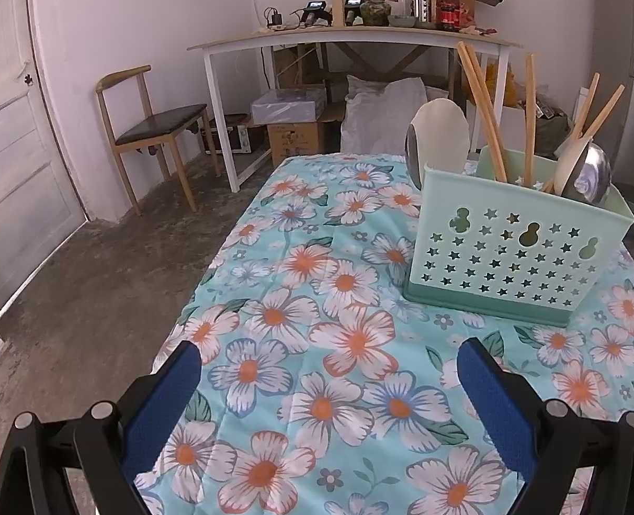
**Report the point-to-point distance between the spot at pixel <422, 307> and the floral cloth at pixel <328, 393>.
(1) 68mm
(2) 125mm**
(2)

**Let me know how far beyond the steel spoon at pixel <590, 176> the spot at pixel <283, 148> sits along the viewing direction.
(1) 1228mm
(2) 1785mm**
(1)

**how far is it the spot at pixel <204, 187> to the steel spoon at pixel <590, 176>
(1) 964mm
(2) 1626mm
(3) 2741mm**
(2)

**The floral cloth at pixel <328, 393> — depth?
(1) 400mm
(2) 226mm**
(2)

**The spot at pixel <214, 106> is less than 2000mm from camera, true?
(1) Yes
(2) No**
(1)

